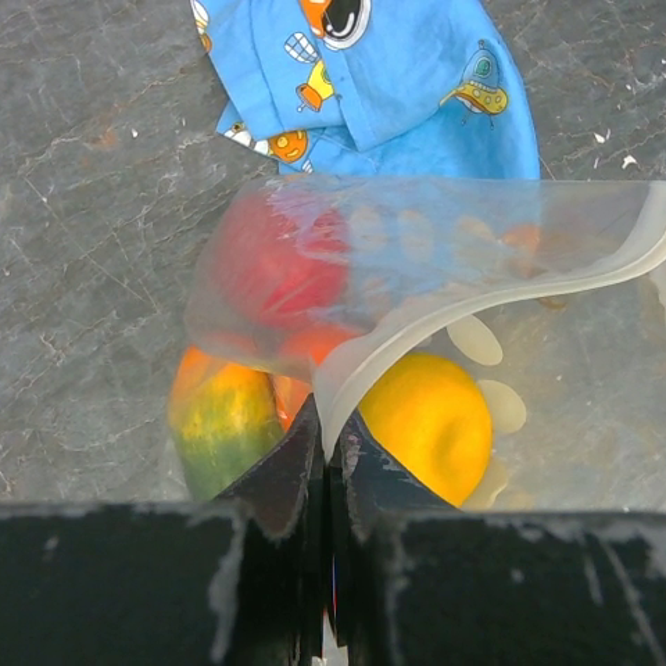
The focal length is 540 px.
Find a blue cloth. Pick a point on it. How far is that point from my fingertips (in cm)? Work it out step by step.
Where the fingertips would meet: pixel (328, 402), depth ≈ 14.9 cm
Blue cloth: pixel (343, 86), depth ≈ 33.1 cm
Ahead = object depth - fingertip depth = 33.1 - 14.9 = 18.2 cm
Right of the fingertips ≈ 0.6 cm
Down from the fingertips ≈ -17.0 cm
Total distance = sqrt(ahead^2 + right^2 + down^2) = sqrt(18.2^2 + 0.6^2 + (-17.0)^2) = 24.9 cm
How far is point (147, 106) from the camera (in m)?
0.356
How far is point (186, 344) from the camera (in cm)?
34.7
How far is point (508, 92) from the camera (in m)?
0.310
